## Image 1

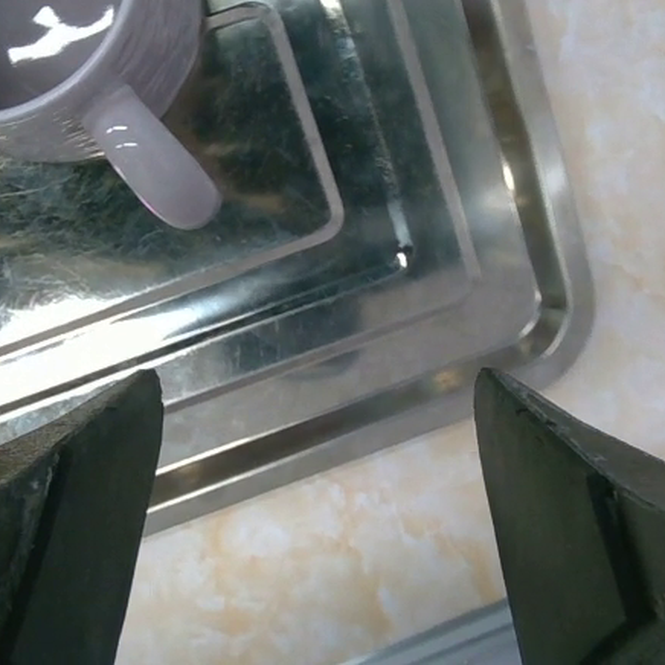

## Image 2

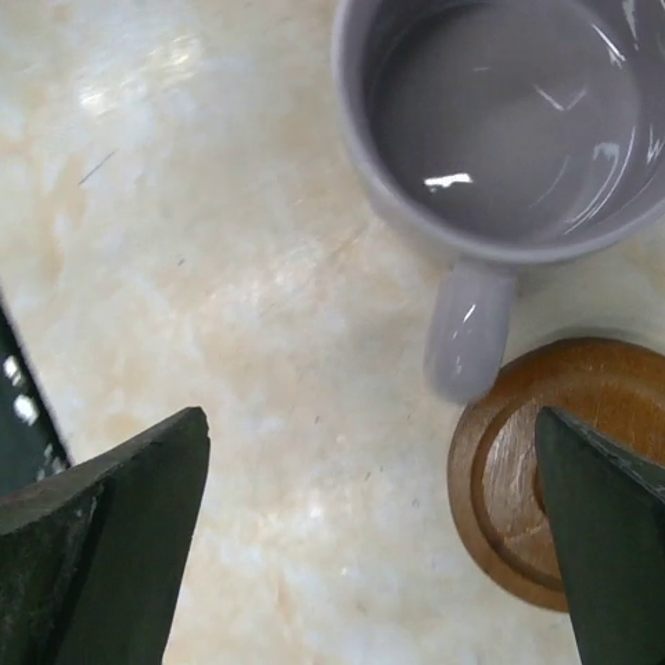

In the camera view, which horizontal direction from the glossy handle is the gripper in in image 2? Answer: left
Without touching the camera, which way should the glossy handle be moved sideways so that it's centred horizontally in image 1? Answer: right
